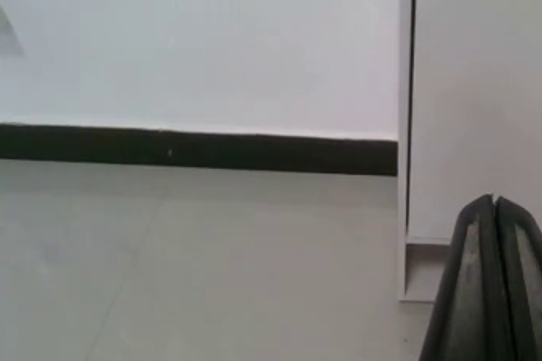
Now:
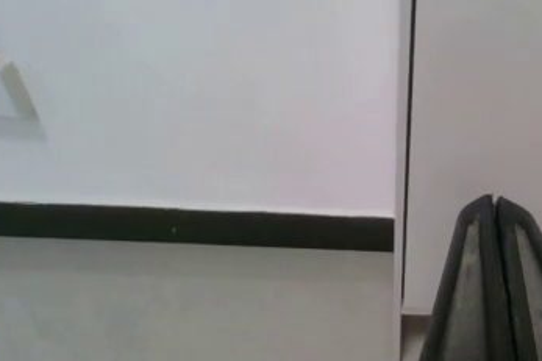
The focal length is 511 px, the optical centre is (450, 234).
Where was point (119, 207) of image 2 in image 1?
[111, 129]
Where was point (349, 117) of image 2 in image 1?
[348, 32]
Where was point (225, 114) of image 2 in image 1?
[215, 28]
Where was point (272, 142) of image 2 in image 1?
[267, 60]
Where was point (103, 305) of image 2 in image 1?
[104, 231]
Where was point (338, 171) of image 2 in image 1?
[338, 91]
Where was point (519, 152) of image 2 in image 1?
[532, 72]
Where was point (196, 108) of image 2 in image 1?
[182, 21]
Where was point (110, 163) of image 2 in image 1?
[96, 82]
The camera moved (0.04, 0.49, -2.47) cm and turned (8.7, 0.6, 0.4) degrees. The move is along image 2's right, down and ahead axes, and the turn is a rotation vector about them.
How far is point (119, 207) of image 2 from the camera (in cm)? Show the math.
Match in image 1: (111, 129)
Lens distortion: small
Corrected for the turn = (111, 129) rotated by (-8.7, -0.6, -0.4) degrees = (109, 210)
Disparity in x = 109 - 119 = -10 px
Pixels from centre = 109 - 450 = -341 px
Depth = (focal length * move right - pixels from centre * move ahead) / disparity = (511 * 0.04 - (-341) * (-2.47)) / (-10) = (20.44 - 842.27) / (-10) = -821.83 / (-10) = 82.2 cm
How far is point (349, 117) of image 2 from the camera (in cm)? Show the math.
Match in image 1: (348, 32)
Lens distortion: small
Corrected for the turn = (348, 32) rotated by (-8.7, -0.6, -0.4) degrees = (346, 118)
Disparity in x = 346 - 349 = -3 px, too small to triangulate
Depth ~ 75.9 cm
